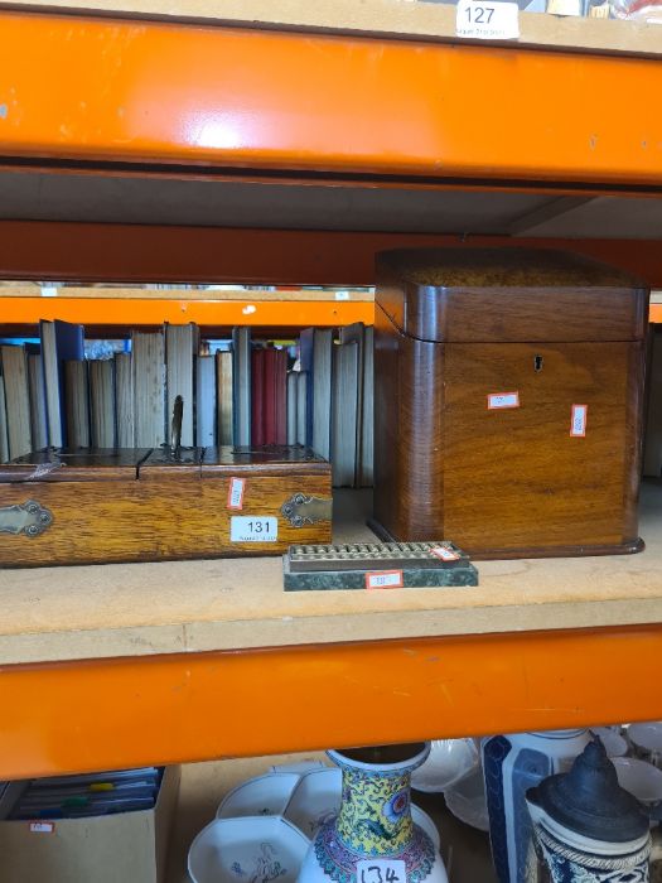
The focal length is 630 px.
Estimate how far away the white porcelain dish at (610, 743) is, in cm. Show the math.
Edge pixels: (601, 727), (622, 756)
Actual size ≈ 5.4 cm
Size in pixels = √((622 - 601)² + (756 - 727)²) = 36 px
Distance = focal length × actual size / size in pixels = 630 × 5.4 / 36 = 94.5 cm
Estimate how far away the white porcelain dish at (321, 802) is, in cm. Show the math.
Edge pixels: (216, 810), (437, 829)
Actual size ≈ 32.7 cm
Size in pixels = √((437 - 216)² + (829 - 810)²) = 222 px
Distance = focal length × actual size / size in pixels = 630 × 32.7 / 222 = 92.8 cm
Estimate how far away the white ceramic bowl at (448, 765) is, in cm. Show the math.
Edge pixels: (412, 788), (475, 740)
Actual size ≈ 12.9 cm
Size in pixels = √((475 - 412)² + (788 - 740)²) = 79 px
Distance = focal length × actual size / size in pixels = 630 × 12.9 / 79 = 102.9 cm
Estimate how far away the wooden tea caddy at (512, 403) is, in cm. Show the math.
Edge pixels: (512, 248), (512, 557)
Actual size ≈ 29.3 cm
Size in pixels = 557 - 248 = 309 px
Distance = focal length × actual size / size in pixels = 630 × 29.3 / 309 = 59.7 cm
